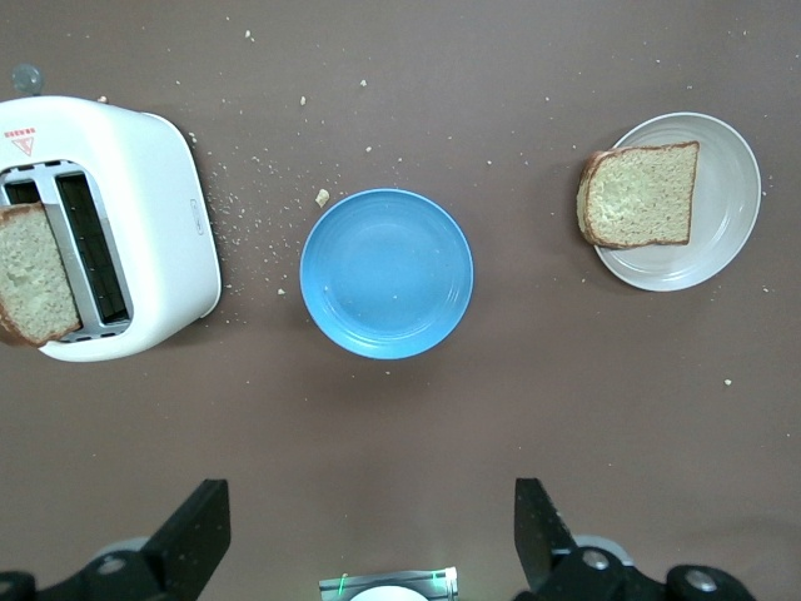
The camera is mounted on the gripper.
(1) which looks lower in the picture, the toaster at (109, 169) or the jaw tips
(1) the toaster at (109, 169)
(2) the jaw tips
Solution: 2
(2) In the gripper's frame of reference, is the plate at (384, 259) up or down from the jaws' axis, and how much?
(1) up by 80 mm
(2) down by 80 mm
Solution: 1
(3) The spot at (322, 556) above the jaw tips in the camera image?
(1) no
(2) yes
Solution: 1
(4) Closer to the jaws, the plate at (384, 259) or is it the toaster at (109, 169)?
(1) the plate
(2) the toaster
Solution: 2
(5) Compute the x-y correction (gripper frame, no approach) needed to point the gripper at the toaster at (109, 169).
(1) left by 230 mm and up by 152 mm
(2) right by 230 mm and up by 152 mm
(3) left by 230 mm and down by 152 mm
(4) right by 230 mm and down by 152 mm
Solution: 1
